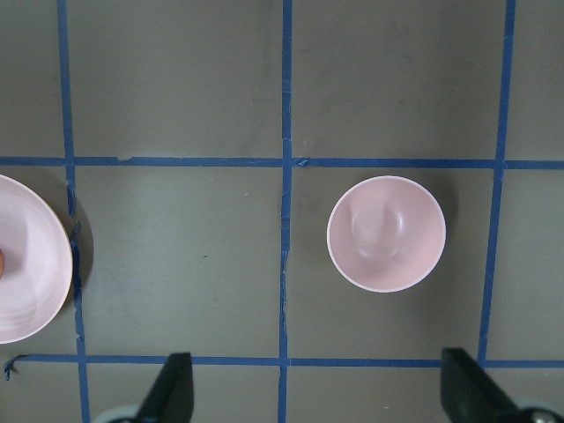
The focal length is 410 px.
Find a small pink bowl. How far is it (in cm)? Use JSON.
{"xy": [386, 228], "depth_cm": 45.8}
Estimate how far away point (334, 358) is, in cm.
48.6
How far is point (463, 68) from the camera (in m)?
0.434
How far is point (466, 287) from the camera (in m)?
0.471
